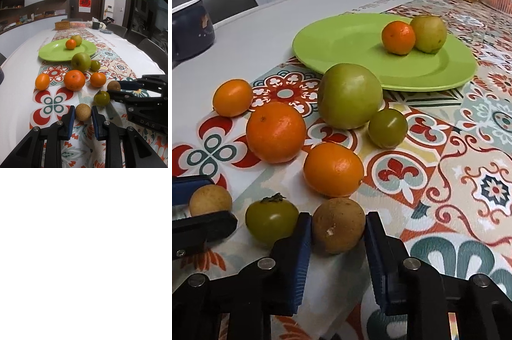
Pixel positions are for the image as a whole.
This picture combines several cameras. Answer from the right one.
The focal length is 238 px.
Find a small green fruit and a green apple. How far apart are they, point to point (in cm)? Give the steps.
Small green fruit: at (388, 128), depth ≈ 15.3 cm
Green apple: at (350, 95), depth ≈ 15.0 cm
Offset across the image ≈ 3.2 cm
Depth offset = 15.3 - 15.0 = 0.3 cm
Distance = sqrt(offset across the image^2 + depth offset^2) = sqrt(3.2^2 + 0.3^2) = 3.2 cm
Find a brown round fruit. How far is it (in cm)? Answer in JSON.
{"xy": [339, 224], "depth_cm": 10.4}
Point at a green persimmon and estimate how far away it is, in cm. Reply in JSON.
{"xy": [271, 222], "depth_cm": 11.0}
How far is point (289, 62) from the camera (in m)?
0.260
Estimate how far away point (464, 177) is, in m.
0.152
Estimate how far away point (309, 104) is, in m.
0.205
